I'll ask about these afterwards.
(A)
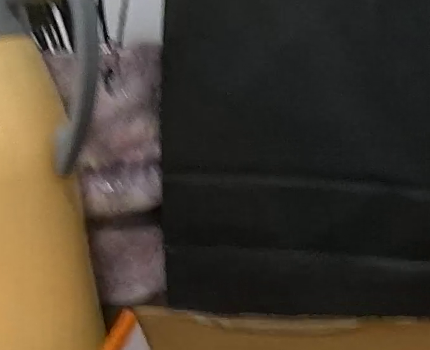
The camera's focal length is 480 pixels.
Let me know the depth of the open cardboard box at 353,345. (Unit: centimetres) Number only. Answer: 26.8
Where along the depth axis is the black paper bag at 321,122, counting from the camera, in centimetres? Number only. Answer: 36.0
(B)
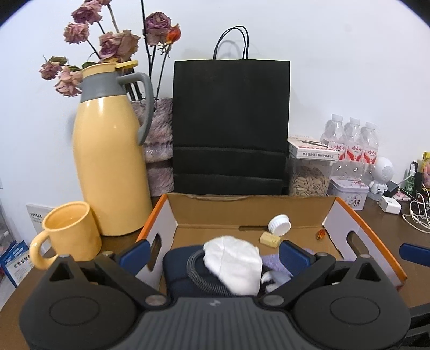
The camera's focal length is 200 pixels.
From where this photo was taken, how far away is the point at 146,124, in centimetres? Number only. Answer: 29.6
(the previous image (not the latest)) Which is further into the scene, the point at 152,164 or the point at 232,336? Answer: point at 152,164
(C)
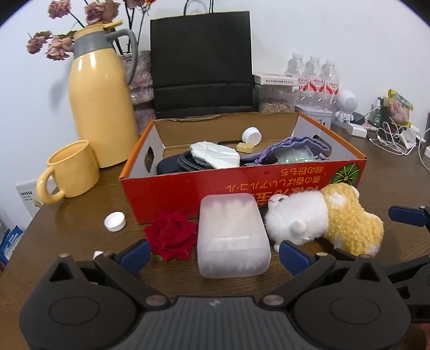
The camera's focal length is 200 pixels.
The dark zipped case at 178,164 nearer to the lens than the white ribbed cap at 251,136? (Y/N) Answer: Y
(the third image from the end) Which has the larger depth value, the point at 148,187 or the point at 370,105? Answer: point at 148,187
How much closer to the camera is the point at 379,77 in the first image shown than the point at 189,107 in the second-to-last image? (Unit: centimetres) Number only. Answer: 6.0
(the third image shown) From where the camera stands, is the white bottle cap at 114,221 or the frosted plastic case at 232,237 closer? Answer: frosted plastic case
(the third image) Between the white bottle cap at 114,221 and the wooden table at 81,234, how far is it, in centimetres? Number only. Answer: 6.2
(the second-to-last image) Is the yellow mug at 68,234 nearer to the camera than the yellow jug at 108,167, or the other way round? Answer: yellow mug
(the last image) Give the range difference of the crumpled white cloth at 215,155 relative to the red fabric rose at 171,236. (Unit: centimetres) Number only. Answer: 8.5
